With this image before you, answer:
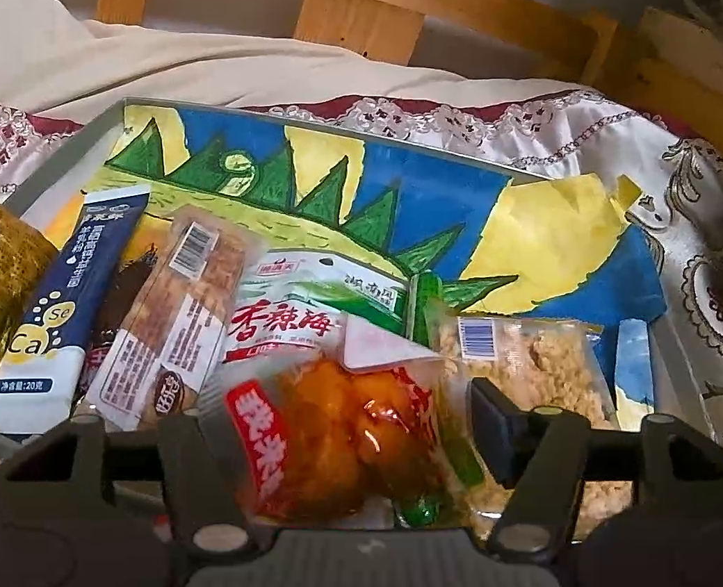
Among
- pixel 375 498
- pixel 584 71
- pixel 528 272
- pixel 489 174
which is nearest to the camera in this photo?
pixel 375 498

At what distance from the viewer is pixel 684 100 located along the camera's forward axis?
1.427 ft

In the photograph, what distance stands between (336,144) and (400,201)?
0.190 ft

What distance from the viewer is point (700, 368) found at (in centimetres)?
25.1

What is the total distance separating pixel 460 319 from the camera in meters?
0.218

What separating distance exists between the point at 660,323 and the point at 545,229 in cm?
10.6

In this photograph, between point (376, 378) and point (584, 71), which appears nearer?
point (376, 378)

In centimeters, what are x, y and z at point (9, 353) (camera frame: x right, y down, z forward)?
(-14.5, 2.7, 17.5)

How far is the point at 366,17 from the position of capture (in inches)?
17.29

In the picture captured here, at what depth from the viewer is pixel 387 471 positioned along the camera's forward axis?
0.515 feet

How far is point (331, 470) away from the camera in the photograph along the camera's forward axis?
150 millimetres

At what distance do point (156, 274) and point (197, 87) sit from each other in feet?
0.693

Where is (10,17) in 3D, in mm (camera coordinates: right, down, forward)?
(-288, -218, 300)

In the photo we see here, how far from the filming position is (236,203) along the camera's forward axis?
304mm

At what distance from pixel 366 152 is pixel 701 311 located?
239mm

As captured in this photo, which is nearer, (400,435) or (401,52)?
(400,435)

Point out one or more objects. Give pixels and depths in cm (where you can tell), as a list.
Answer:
- clear-wrapped brown bar (180, 324)
- shallow grey tray (671, 337): 24.0 cm

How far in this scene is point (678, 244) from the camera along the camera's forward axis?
0.299m
